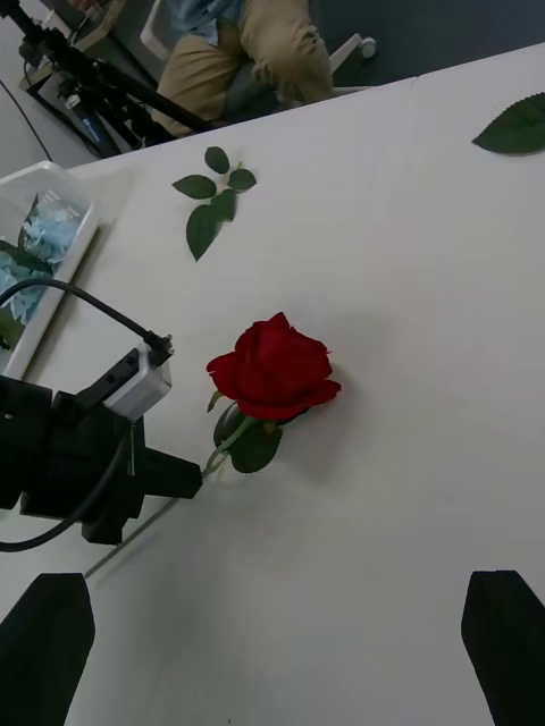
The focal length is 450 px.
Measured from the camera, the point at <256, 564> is 33.3cm away.
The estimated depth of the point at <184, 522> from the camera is 39.0cm.
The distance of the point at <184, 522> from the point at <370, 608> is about 17.9cm.
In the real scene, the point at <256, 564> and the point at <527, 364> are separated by 23.5cm, point to point.
